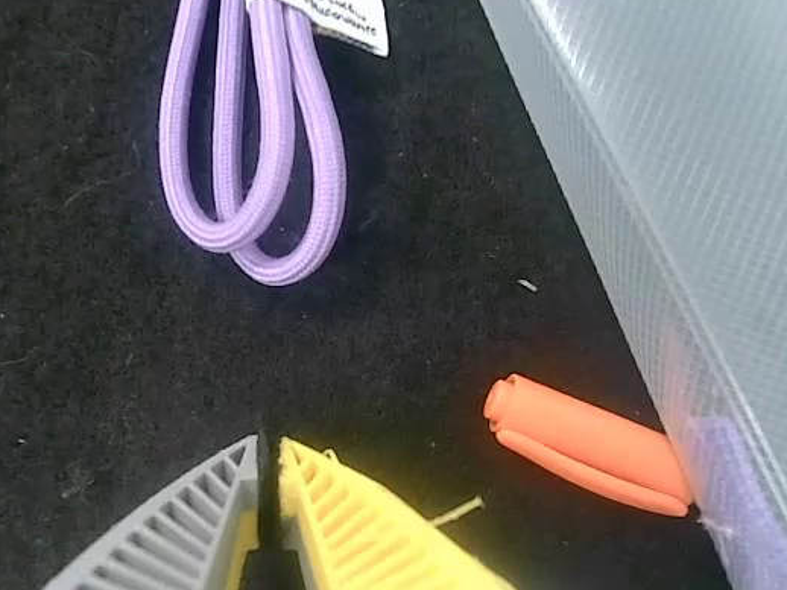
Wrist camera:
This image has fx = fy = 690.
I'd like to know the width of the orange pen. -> 1.5 centimeters
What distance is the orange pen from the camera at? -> 12.7 centimeters
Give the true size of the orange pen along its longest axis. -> 4.0 centimeters
